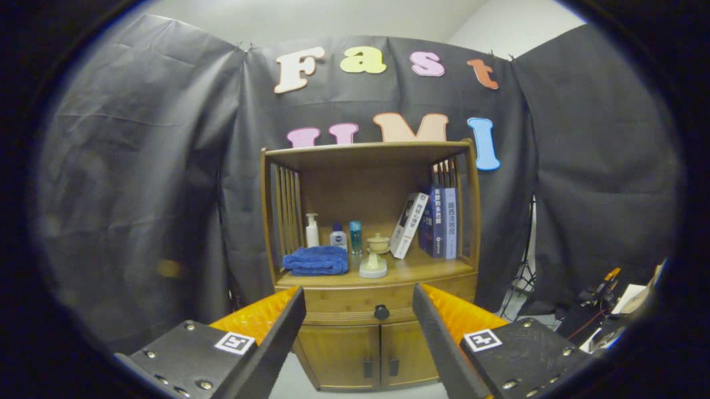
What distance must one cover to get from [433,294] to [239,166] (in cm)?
96.3

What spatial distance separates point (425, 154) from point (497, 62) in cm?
127.0

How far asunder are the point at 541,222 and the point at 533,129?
2.139ft

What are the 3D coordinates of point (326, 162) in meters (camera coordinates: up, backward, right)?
(0.136, -0.683, -0.090)

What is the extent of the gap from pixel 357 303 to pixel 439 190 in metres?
0.461

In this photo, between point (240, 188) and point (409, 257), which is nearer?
point (409, 257)

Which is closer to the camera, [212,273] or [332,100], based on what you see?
[212,273]

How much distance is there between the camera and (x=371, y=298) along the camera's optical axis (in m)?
0.504

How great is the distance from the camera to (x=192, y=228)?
2.196 ft

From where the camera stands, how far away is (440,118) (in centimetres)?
92.0

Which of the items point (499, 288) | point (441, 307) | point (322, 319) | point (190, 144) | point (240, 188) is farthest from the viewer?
point (499, 288)

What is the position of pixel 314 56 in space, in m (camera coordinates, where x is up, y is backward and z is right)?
(0.898, -0.931, -0.229)

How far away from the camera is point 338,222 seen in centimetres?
87.2

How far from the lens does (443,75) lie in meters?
0.942

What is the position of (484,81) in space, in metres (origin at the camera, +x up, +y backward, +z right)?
(0.823, -0.953, 0.767)

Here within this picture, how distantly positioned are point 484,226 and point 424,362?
752mm

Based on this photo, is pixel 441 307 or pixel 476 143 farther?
pixel 476 143

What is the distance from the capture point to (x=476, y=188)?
50.8 cm

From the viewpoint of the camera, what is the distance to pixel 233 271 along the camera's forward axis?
818 millimetres

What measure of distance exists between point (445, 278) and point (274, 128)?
3.123 feet

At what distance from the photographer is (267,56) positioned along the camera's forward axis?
36.50 inches

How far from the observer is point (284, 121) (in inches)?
35.83

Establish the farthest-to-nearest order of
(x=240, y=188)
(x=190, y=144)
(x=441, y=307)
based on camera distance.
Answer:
1. (x=240, y=188)
2. (x=190, y=144)
3. (x=441, y=307)
